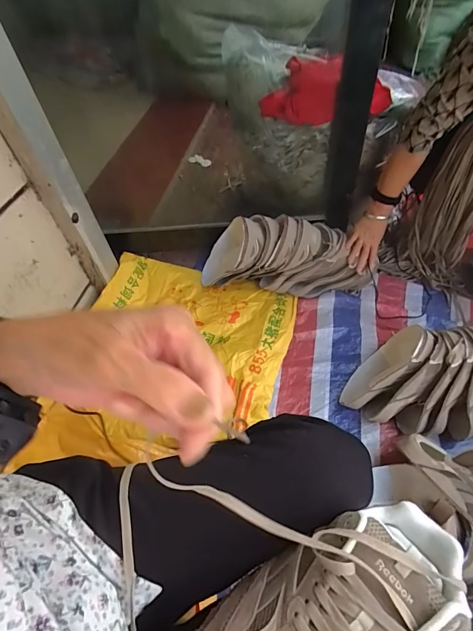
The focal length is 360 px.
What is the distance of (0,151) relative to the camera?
66.0 cm

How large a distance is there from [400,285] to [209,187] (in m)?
0.80

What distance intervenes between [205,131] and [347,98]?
97.6 cm

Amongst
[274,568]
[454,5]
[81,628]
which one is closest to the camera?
[81,628]

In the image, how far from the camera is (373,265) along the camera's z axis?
3.145 feet

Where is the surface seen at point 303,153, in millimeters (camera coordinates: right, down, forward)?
(161, -390, 857)

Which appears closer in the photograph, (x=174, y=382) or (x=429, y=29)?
(x=174, y=382)

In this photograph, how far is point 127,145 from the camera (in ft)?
5.09

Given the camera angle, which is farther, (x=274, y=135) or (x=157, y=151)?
(x=157, y=151)

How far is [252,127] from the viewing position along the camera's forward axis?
2.814 feet

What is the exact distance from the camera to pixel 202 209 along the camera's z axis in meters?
1.30

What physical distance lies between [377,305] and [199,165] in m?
0.95

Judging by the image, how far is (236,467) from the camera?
0.35 m

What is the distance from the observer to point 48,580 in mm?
280

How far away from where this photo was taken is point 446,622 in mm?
255

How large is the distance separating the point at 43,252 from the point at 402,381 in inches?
32.63

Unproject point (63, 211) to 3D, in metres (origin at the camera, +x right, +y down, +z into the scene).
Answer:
(-0.384, -0.230, 0.790)

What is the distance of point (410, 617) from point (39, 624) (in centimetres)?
26.0

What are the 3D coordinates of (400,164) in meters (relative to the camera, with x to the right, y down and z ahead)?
(0.361, -0.332, 0.784)

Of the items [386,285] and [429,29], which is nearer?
[386,285]

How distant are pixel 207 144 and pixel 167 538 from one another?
158.0 centimetres

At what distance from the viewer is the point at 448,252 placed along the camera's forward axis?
0.93 m

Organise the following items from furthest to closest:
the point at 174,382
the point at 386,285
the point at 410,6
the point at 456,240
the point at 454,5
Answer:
the point at 410,6 → the point at 454,5 → the point at 386,285 → the point at 456,240 → the point at 174,382
